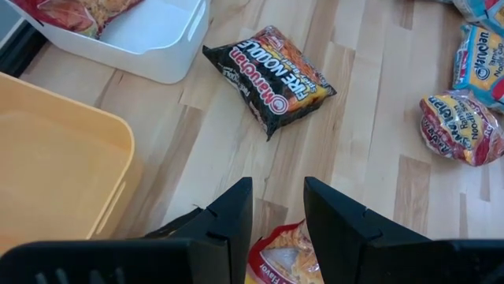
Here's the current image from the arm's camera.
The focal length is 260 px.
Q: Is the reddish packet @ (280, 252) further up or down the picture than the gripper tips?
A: down
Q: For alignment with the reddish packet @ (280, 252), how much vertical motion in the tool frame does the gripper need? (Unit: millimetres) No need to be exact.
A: 134 mm down
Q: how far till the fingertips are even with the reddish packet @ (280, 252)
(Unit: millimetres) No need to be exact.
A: about 108 mm
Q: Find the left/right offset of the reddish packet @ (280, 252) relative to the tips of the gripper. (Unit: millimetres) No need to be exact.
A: 16 mm right
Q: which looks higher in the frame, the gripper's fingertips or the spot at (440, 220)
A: the gripper's fingertips
